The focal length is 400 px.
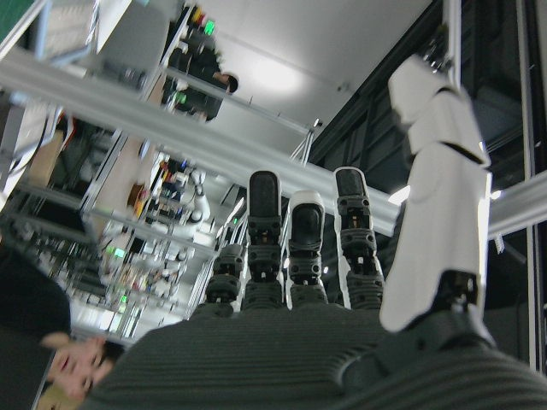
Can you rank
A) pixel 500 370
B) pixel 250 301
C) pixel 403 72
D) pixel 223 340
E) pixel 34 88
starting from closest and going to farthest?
pixel 500 370 < pixel 223 340 < pixel 403 72 < pixel 250 301 < pixel 34 88

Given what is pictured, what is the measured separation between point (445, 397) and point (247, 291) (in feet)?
0.415

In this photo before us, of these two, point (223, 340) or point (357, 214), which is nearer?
point (223, 340)

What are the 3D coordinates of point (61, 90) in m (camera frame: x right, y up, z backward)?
(-0.338, 0.187, -0.628)

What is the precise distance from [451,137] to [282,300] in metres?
0.116

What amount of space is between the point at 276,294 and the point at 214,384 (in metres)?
0.111

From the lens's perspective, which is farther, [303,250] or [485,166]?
[303,250]

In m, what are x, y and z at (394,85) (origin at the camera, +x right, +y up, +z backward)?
(0.034, 0.035, -0.114)

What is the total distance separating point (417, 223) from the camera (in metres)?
0.082

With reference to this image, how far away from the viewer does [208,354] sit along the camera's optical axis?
0.274ft

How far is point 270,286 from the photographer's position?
190 mm

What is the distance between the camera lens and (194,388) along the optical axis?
7.6 cm

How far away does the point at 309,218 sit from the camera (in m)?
0.217

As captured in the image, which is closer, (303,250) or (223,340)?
(223,340)

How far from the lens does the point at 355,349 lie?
0.084m

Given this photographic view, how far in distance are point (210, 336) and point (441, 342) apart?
48 mm

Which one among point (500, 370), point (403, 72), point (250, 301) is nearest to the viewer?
point (500, 370)

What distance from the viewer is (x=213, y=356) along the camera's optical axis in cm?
8.3

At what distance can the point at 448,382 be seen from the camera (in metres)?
0.064

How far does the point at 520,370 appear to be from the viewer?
0.214 ft

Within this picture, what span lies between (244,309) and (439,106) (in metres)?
0.118

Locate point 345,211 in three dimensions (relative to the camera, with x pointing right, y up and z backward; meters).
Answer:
(0.036, -0.002, -0.203)

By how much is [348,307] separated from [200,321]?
9.6 cm
